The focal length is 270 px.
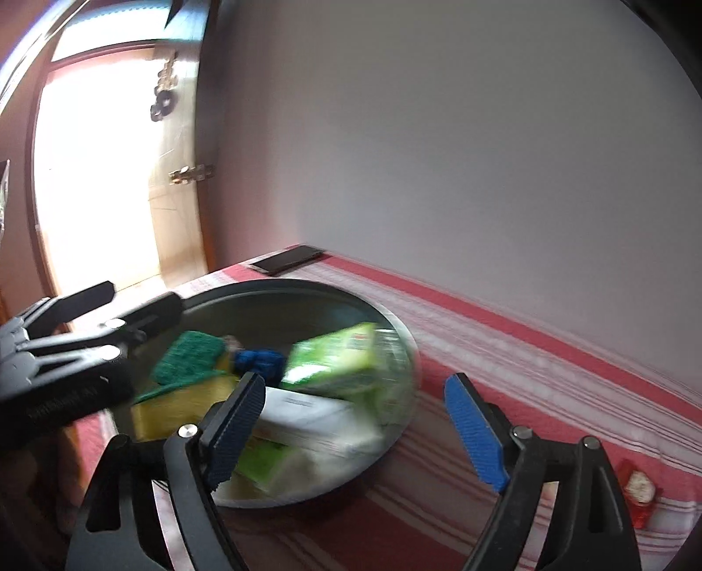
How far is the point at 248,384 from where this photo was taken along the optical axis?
0.097 m

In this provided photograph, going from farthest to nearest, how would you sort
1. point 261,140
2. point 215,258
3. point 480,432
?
point 215,258, point 261,140, point 480,432

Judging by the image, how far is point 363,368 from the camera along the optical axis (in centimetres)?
16.3

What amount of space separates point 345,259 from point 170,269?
1.033 m

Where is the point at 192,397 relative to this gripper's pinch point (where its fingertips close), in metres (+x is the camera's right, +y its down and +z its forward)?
(-0.098, 0.021, 0.005)

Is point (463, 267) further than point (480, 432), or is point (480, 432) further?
point (463, 267)

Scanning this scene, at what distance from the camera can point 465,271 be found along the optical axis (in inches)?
16.96

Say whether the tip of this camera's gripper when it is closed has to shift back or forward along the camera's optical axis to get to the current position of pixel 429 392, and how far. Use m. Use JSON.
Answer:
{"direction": "forward", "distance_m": 0.110}

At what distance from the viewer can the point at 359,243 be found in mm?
552

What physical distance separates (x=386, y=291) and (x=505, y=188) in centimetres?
25.3

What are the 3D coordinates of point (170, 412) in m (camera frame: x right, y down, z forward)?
(-0.107, 0.064, 0.122)

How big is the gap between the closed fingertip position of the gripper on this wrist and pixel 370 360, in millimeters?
36

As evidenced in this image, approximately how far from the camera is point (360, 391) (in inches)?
6.35

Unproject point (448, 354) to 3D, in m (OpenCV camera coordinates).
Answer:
(0.108, 0.059, 0.291)

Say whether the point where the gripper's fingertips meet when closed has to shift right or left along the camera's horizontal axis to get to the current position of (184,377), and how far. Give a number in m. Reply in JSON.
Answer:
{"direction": "left", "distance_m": 0.130}

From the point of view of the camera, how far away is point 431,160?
1.288ft

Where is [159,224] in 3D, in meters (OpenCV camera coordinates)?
(-0.934, -0.375, 1.011)

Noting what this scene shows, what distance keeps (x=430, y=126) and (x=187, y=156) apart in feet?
2.443

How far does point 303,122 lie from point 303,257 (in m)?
0.324

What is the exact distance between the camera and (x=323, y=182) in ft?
1.802

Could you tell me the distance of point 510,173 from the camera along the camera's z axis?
321mm

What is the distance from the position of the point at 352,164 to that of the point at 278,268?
25.1 centimetres

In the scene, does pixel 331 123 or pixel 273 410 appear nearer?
pixel 273 410

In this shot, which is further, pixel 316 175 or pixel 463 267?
pixel 316 175

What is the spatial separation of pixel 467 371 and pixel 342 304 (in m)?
0.151

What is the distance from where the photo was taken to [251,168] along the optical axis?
68.0cm

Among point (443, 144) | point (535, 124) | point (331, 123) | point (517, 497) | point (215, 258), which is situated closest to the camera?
point (517, 497)
